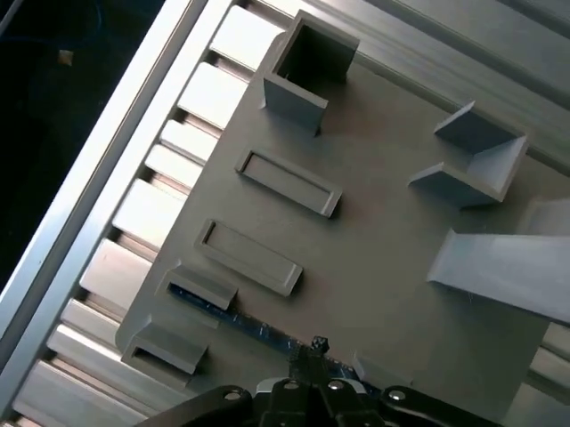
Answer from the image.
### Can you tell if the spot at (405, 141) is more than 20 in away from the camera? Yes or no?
no

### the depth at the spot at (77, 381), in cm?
20.0 cm

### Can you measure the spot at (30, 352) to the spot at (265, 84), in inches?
7.8 in

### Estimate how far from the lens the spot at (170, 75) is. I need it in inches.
8.1 in

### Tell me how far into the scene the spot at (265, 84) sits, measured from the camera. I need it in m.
0.169 m

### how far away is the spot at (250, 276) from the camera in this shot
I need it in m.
0.187 m

